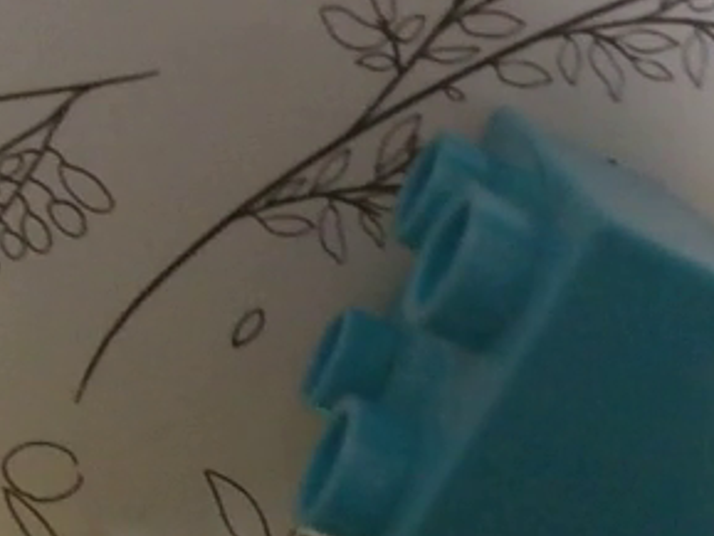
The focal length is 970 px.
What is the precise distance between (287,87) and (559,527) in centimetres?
4.1

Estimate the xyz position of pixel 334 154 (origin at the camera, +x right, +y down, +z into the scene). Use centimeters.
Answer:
(-0.2, -0.9, 8.0)

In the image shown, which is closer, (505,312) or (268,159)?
(505,312)

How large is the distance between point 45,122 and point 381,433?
3.9 cm

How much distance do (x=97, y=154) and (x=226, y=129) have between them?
11 millimetres

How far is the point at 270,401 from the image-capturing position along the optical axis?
8.8cm

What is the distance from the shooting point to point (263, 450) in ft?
0.294

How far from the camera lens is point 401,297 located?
8.2 cm

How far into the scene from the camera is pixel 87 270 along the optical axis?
3.27 inches

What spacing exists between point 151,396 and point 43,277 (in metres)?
0.014

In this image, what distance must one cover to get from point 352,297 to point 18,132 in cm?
3.1

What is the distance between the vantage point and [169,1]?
76 millimetres

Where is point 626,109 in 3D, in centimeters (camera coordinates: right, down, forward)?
(2.3, -1.3, 8.0)

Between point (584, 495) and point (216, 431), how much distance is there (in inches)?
1.67

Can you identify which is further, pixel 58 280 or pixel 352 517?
pixel 58 280

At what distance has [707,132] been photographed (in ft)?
0.265

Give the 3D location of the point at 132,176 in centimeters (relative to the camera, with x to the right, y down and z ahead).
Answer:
(-1.8, -0.8, 8.0)

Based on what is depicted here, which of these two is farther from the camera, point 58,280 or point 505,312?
point 58,280

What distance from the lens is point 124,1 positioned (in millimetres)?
76

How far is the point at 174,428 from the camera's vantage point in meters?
0.089

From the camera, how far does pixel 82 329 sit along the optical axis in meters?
0.085
